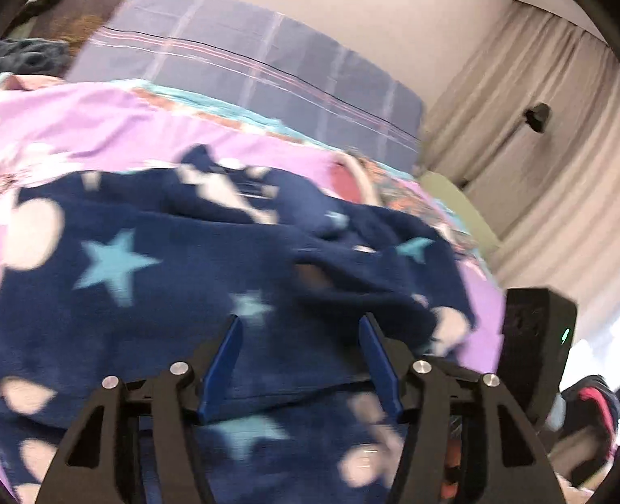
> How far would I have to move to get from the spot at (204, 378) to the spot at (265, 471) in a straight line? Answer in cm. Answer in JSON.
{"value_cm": 8.2}
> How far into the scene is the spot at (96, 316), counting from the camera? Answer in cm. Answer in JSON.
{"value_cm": 9.8}
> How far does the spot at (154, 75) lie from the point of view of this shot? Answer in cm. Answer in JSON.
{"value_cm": 46.6}
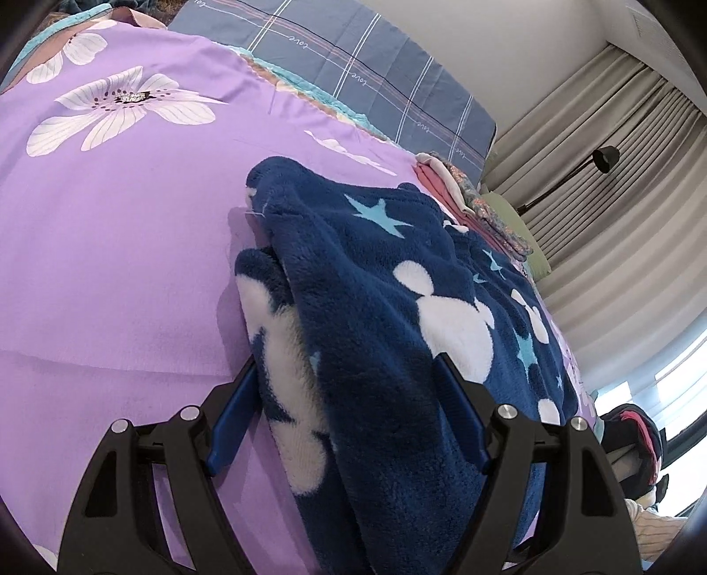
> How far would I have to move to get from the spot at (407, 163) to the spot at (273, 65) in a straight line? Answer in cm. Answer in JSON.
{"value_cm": 47.5}
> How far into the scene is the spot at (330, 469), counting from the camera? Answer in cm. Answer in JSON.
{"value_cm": 8.2}
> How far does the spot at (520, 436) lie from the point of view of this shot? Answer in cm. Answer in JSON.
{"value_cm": 5.8}
